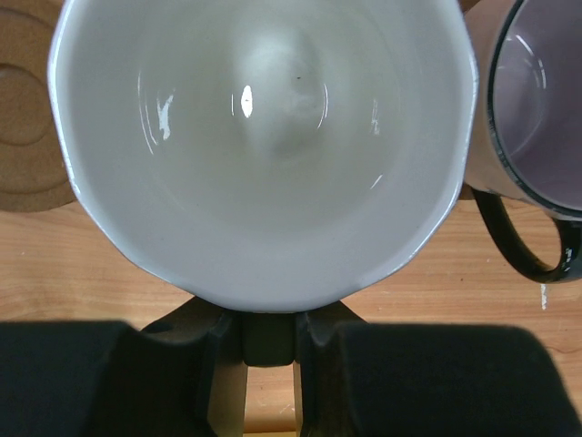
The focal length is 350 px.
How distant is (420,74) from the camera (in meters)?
0.086

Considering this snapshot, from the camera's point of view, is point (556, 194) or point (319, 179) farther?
point (556, 194)

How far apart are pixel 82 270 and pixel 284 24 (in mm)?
185

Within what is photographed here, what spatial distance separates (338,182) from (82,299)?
18.9 cm

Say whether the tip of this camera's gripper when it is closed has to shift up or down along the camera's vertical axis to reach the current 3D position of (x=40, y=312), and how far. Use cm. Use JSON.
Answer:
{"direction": "down", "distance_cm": 4.0}

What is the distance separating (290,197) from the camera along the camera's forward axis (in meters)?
0.108

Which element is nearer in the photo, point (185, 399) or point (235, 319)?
point (185, 399)

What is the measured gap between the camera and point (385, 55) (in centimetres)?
9.3

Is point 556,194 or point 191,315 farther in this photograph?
point 556,194

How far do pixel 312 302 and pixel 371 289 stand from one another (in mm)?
148

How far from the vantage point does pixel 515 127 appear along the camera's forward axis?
19.5cm

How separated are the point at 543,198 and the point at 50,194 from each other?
0.735ft

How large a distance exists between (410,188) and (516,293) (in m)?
0.196

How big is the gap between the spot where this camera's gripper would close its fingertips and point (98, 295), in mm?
131

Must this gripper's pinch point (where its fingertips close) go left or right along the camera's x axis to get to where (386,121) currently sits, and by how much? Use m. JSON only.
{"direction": "right", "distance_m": 0.034}

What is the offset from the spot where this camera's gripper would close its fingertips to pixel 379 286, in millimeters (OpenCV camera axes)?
(65, 25, 76)

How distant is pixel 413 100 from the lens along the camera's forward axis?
3.54 inches

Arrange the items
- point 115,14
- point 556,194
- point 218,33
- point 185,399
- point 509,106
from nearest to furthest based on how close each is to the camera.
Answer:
point 185,399 → point 115,14 → point 218,33 → point 556,194 → point 509,106

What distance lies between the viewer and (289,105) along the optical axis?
0.119 metres

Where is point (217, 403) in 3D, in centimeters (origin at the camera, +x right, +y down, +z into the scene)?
(-1.3, 3.6, 6.7)

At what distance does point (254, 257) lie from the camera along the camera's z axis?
0.094 metres

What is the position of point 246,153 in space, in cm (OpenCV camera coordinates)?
(-1.4, -2.1, 12.0)

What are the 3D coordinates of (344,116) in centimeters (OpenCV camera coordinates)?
(1.8, -3.1, 11.1)

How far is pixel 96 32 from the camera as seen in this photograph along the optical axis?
79 millimetres

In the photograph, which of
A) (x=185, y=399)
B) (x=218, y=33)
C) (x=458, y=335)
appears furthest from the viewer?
(x=218, y=33)

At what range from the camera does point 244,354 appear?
0.324 feet

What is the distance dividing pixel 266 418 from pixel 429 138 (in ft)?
0.746
